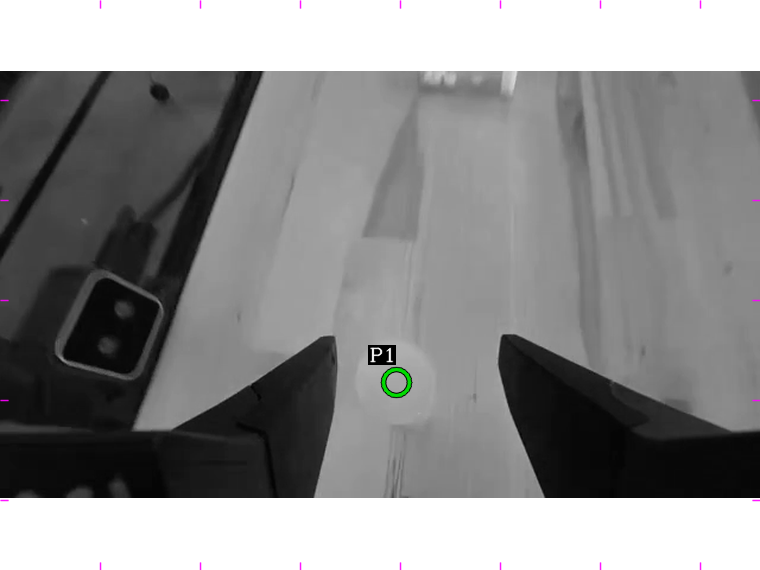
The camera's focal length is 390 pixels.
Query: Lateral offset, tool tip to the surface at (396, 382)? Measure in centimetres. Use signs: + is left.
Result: +0.8
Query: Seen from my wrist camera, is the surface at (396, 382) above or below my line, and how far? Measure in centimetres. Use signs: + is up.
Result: -1.8
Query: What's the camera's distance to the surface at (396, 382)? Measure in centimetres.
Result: 12.5
